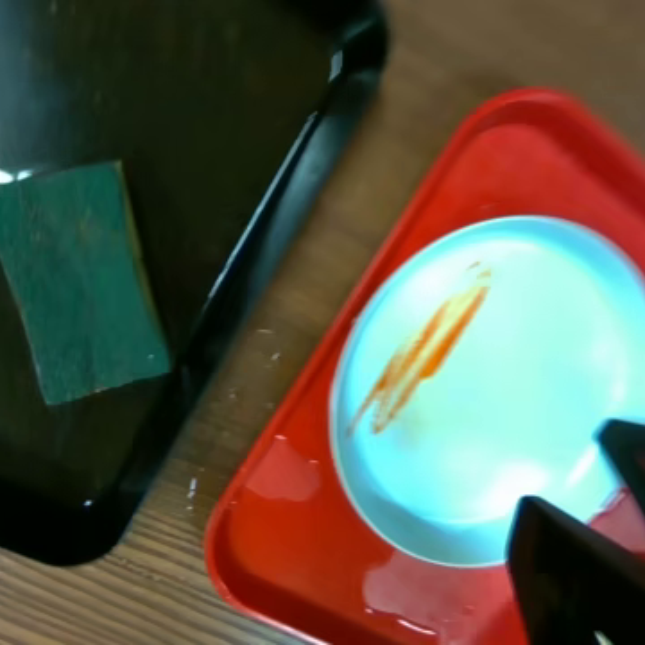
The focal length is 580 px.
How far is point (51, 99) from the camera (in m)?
0.246
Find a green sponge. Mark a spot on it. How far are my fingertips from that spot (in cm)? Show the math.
Where the fingertips would meet: at (242, 529), depth ≈ 9.5 cm
Green sponge: at (58, 214), depth ≈ 22.6 cm
Forward = object depth - fingertip depth = 22.6 - 9.5 = 13.1 cm
Right of the fingertips ≈ -7.3 cm
Down from the fingertips ≈ -7.6 cm
Total distance = √(forward² + right² + down²) = √(13.1² + (-7.3)² + (-7.6)²) = 16.8 cm
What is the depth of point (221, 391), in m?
0.288
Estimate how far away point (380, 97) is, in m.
0.275
